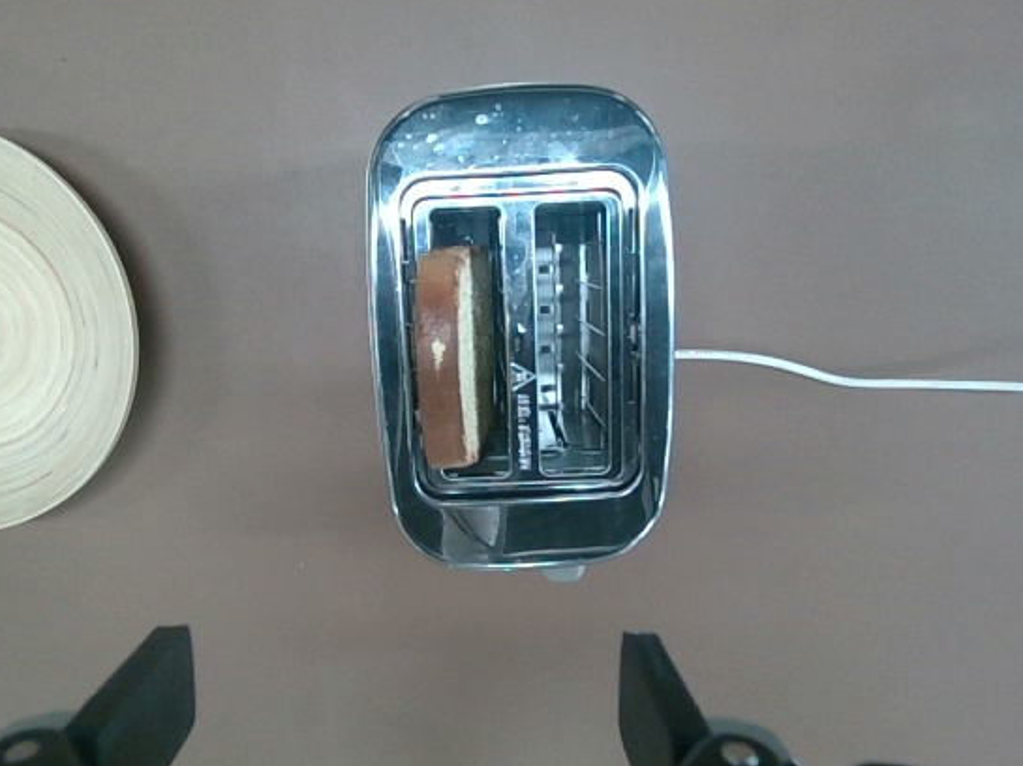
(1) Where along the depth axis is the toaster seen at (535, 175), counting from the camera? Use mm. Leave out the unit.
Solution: 355
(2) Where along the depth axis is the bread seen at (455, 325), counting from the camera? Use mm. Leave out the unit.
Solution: 319
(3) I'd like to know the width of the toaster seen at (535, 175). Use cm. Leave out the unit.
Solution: 15.4
